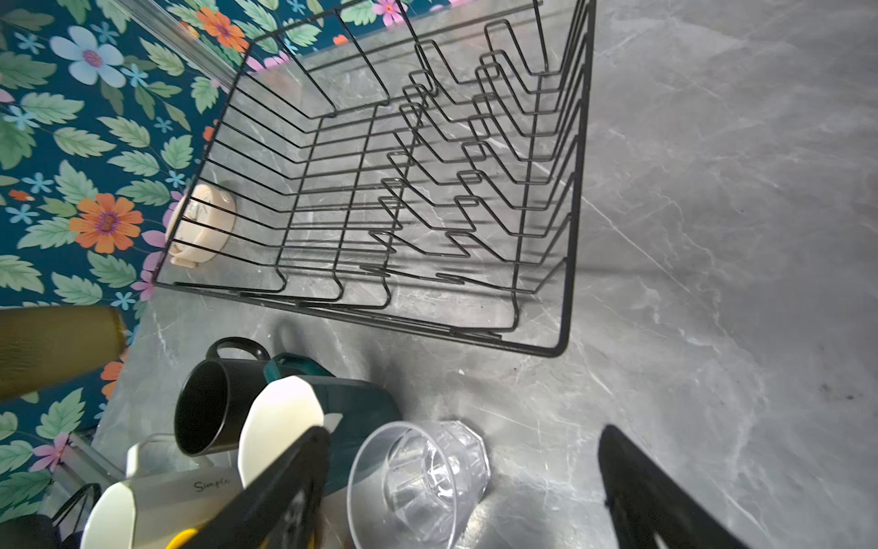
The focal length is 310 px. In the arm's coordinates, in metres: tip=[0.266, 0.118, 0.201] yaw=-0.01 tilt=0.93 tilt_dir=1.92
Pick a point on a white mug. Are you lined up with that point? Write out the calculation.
White mug: at (144, 509)
Where the gripper would land, going straight down: (554, 411)
Error right in the image ≈ -0.338 m
Error up in the image ≈ -0.071 m
Image right, in the arm's axes = (cos(yaw), sin(yaw)) = (cos(-0.01), sin(-0.01)) = (1.000, -0.010)
Image up, in the arm's axes = (-sin(yaw), cos(yaw)) = (0.010, 1.000)
Move = error right * image right + error up * image up = -0.338 * (1.000, -0.010) + (-0.071) * (0.010, 1.000) = (-0.339, -0.068) m
Goal = tip + move = (0.266, 0.118) + (-0.339, -0.068) = (-0.073, 0.050) m
Distance to move = sqrt((-0.339)^2 + (-0.068)^2) = 0.346 m
Lined up (within 0.02 m)? 0.346 >= 0.02, so no
